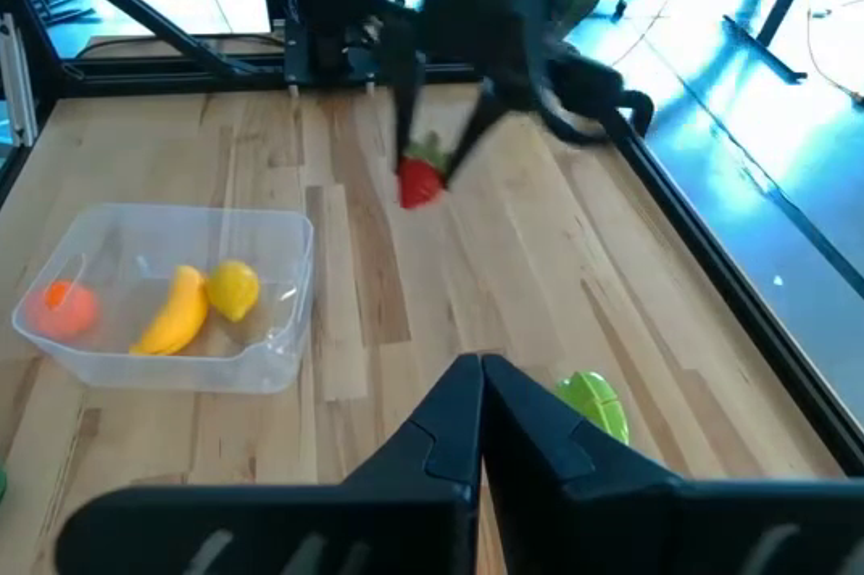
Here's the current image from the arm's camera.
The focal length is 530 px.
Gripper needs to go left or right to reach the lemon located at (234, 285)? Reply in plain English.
Left, judging by the image.
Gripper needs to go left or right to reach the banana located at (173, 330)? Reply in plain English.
Left, judging by the image.
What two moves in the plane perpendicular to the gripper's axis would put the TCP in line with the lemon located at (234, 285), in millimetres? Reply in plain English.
The sideways and vertical offset from the gripper's axis to the lemon located at (234, 285) is 181 mm to the left and 101 mm down.
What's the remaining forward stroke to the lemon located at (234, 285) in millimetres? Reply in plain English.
Estimated 325 mm.
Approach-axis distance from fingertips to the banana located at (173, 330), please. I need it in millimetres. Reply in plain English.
Roughly 292 mm ahead of the tips.
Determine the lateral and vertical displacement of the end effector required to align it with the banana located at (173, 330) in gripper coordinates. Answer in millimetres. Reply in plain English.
It's 223 mm to the left and 128 mm down in the gripper's frame.
